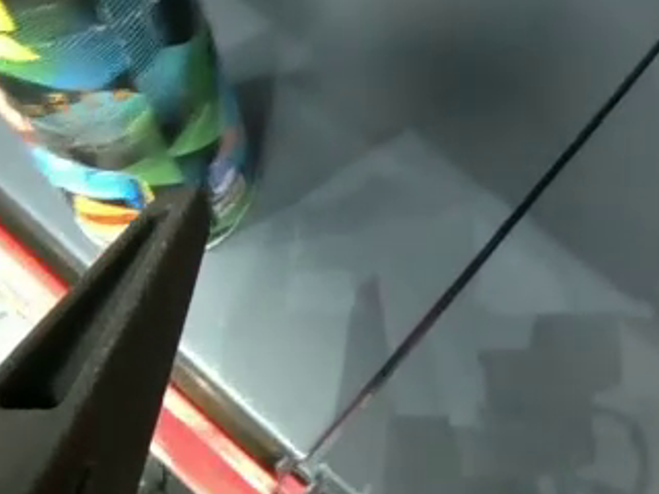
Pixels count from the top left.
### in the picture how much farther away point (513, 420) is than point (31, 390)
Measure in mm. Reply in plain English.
135 mm more distance.

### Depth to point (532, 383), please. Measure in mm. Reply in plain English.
About 223 mm.

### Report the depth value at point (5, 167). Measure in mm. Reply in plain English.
Somewhere near 264 mm.

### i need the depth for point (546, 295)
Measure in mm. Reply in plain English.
Its depth is about 235 mm.

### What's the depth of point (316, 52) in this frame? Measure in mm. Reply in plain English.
Roughly 282 mm.

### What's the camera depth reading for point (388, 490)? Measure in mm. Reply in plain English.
About 210 mm.

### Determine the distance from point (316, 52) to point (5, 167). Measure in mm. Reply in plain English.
Best guess: 125 mm.

